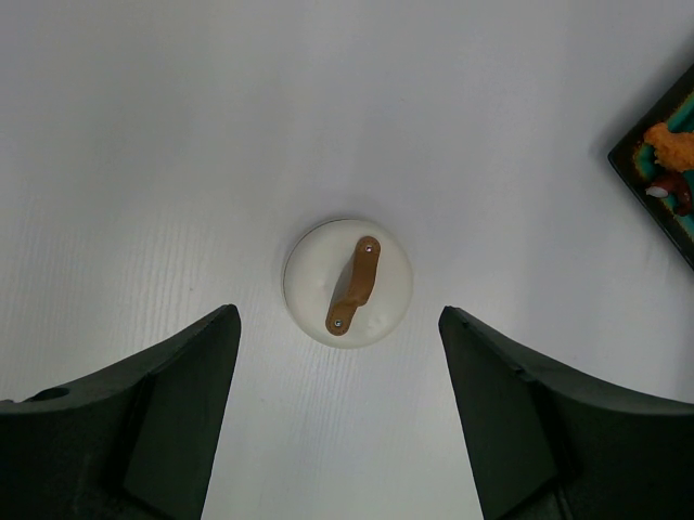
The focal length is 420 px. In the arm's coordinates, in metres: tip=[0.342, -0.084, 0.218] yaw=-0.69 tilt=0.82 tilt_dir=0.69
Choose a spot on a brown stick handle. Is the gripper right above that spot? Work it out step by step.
Brown stick handle: at (367, 251)
Spot straight below the gripper: (297, 272)
Offset right in the image ≈ 0.053 m
Offset up in the image ≈ 0.017 m
Image right, in the arm's axes = (cos(yaw), sin(yaw)) = (cos(-0.69), sin(-0.69)) = (0.771, -0.637)
Image up, in the arm's axes = (-sin(yaw), cos(yaw)) = (0.637, 0.771)
Move = offset right × image right + offset up × image up = 0.053 × (0.771, -0.637) + 0.017 × (0.637, 0.771) = (0.052, -0.021) m
Target = tip + move = (0.342, -0.084) + (0.052, -0.021) = (0.394, -0.105) m
Distance to move = √(0.052² + (-0.021)²) = 0.056 m
Lined up (within 0.02 m)? 0.056 ≥ 0.02, so no
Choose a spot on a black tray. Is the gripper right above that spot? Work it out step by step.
Black tray: at (632, 157)
Spot straight below the gripper: (297, 272)
Offset right in the image ≈ 0.304 m
Offset up in the image ≈ 0.103 m
Image right, in the arm's axes = (cos(yaw), sin(yaw)) = (cos(-0.69), sin(-0.69)) = (0.771, -0.637)
Image up, in the arm's axes = (-sin(yaw), cos(yaw)) = (0.637, 0.771)
Move = offset right × image right + offset up × image up = 0.304 × (0.771, -0.637) + 0.103 × (0.637, 0.771) = (0.300, -0.114) m
Target = tip + move = (0.342, -0.084) + (0.300, -0.114) = (0.642, -0.198) m
Distance to move = √(0.300² + (-0.114)²) = 0.321 m
Lined up (within 0.02 m)? 0.321 ≥ 0.02, so no
